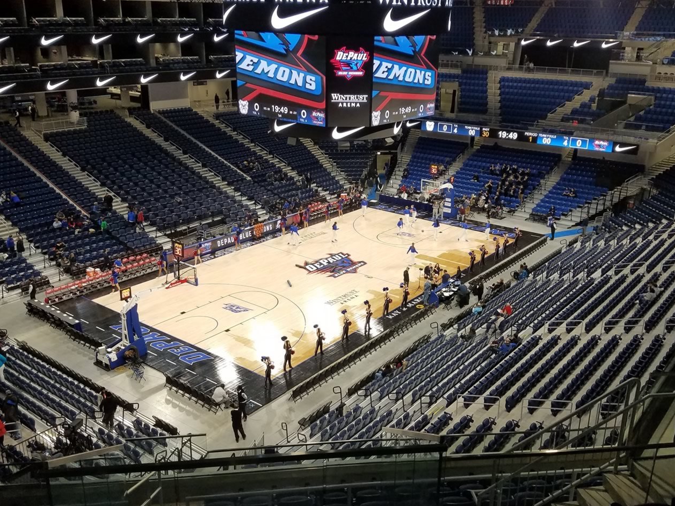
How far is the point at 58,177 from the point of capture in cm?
2885

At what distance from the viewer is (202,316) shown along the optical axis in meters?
21.8

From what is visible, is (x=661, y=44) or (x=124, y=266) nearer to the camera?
(x=124, y=266)

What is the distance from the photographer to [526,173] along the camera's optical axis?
35296 millimetres

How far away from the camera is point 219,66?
122 ft

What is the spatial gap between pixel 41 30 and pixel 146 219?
1056cm

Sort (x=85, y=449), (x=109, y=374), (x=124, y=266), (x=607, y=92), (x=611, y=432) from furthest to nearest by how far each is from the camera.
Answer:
(x=607, y=92), (x=124, y=266), (x=109, y=374), (x=85, y=449), (x=611, y=432)

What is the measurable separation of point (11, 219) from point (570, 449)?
24391 millimetres

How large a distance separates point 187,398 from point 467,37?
1396 inches

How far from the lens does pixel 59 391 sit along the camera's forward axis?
15784 millimetres

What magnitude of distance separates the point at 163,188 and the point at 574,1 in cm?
3022

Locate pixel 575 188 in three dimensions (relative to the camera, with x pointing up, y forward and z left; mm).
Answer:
(3422, 33543, -12529)

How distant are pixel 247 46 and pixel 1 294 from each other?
12.1m

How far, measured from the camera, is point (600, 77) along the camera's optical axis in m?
37.3

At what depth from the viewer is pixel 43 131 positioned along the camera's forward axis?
31.8 meters

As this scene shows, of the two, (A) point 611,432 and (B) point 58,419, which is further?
(B) point 58,419

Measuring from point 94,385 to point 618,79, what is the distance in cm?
3292

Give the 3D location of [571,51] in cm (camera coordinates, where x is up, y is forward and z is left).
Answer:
(1279, 4024, -1484)

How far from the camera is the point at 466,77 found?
136 ft

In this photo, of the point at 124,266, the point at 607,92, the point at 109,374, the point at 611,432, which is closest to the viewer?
the point at 611,432

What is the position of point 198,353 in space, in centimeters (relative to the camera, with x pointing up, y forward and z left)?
(-302, 1920, 414)

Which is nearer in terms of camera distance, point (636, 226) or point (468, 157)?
point (636, 226)

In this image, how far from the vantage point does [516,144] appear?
38.3m
